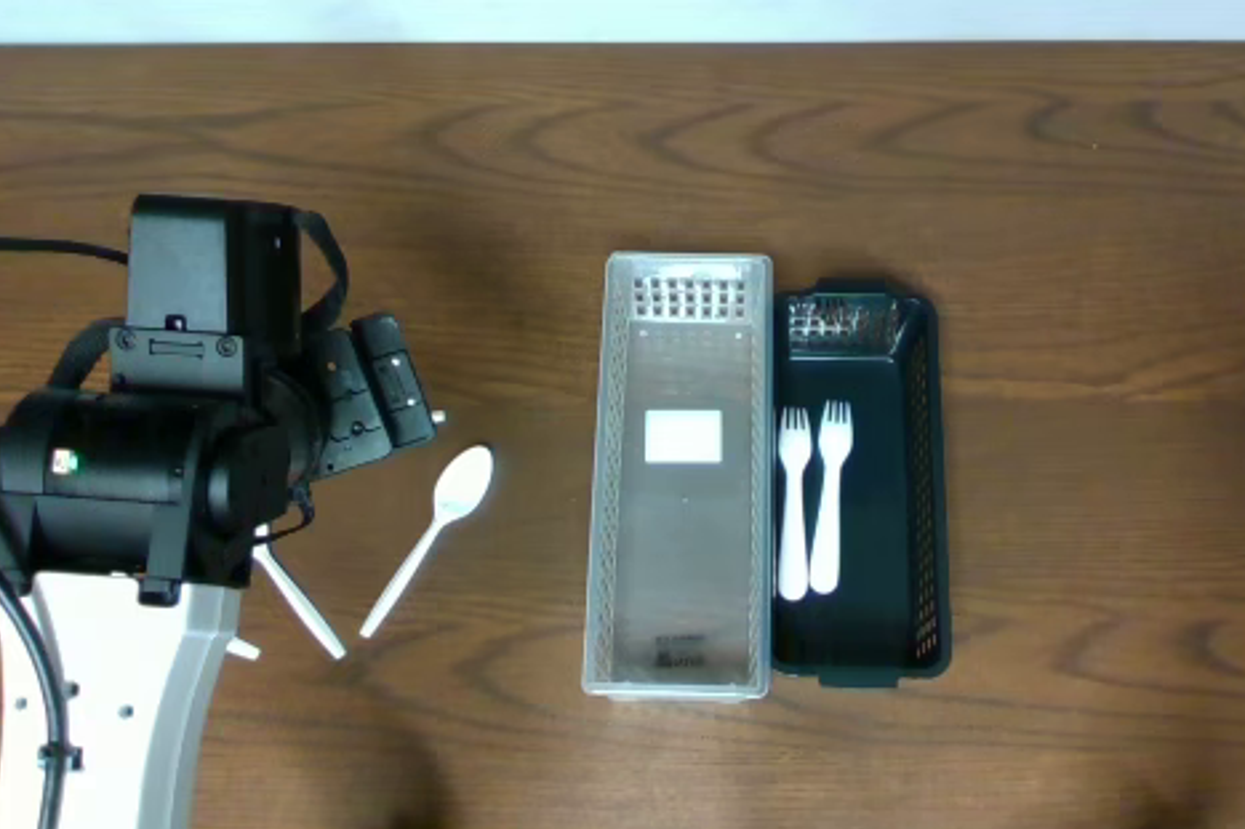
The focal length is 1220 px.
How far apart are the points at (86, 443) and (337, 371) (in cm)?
18.5
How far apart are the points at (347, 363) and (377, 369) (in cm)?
2.3
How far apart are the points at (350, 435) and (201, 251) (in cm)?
15.4
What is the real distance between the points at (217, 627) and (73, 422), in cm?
8.3
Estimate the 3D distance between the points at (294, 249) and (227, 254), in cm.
3.9
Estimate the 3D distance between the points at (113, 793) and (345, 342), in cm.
25.2
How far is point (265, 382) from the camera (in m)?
0.509
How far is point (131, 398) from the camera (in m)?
0.412
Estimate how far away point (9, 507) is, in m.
0.395
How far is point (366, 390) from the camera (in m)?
0.579
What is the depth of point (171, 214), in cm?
43.9
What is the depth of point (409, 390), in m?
0.601
